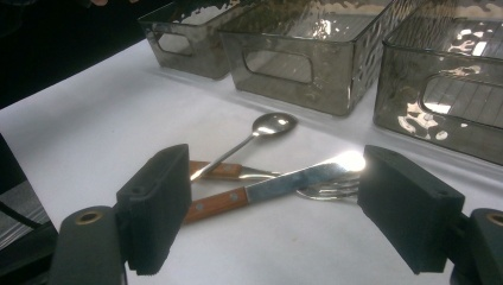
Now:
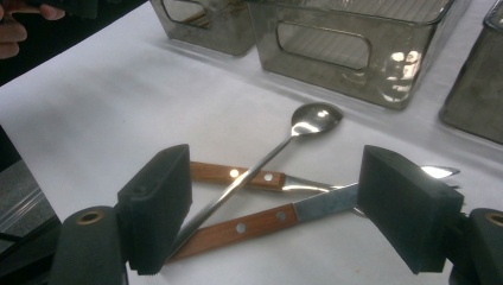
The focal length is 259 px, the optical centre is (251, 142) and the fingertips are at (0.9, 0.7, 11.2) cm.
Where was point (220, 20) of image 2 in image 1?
[201, 50]
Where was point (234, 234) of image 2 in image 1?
[193, 212]
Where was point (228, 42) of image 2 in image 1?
[209, 67]
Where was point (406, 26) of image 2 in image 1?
[334, 45]
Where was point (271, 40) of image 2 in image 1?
[240, 64]
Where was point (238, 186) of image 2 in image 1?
[200, 175]
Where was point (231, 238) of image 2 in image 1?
[191, 215]
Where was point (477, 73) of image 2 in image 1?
[389, 81]
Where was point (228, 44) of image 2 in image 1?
[209, 69]
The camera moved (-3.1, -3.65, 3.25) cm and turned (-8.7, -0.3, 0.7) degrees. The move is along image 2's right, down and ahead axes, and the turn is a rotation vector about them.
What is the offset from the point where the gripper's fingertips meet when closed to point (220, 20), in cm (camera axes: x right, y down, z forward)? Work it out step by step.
Same point in image 1: (201, 50)
Lens distortion: small
With the camera's turn undone = (201, 50) rotated by (8.7, 0.3, -0.7) degrees = (198, 4)
Disparity in x = 198 − 220 = -22 px
Pixels from centre = 198 − 251 = -53 px
Depth = (focal length × move right − pixels from centre × move ahead) / disparity = (259 × (-3.1) − (-53) × 3.25) / (-22) = (-802.9 − (-172.25)) / (-22) = -630.65 / (-22) = 28.7 cm
Right of the camera = (x − centre x) × depth / focal length = (220 − 251) × 28.7 / 259 = -3.4 cm
Down from the camera = (y − centre y) × depth / focal length = (20 − 142) × 28.7 / 259 = -13.5 cm
From the fingertips = (right, down, depth) − fingertips = (-3.4, -13.5, 28.7) − (0.9, 0.7, 11.2) = (-4.3, -14.2, 17.5) cm
Would the fingertips close on that exact spot? no
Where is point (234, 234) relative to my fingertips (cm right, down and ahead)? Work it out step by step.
Same point in image 1: (193, 212)
Lens distortion: small
With the camera's turn undone = (193, 212) rotated by (8.7, 0.3, -0.7) degrees = (197, 172)
Disparity in y = 172 − 234 = -62 px
Pixels from centre = 172 − 142 = 30 px
Depth = (focal length × move down − pixels from centre × move ahead) / disparity = (259 × (-3.65) − 30 × 3.25) / (-62) = (-945.35 − 97.5) / (-62) = -1042.85 / (-62) = 16.8 cm
Right of the camera = (x − centre x) × depth / focal length = (234 − 251) × 16.8 / 259 = -1.1 cm
Down from the camera = (y − centre y) × depth / focal length = (234 − 142) × 16.8 / 259 = 6.0 cm
From the fingertips = (right, down, depth) − fingertips = (-1.1, 6.0, 16.8) − (0.9, 0.7, 11.2) = (-2.0, 5.3, 5.6) cm
Would the fingertips close on that exact spot? no
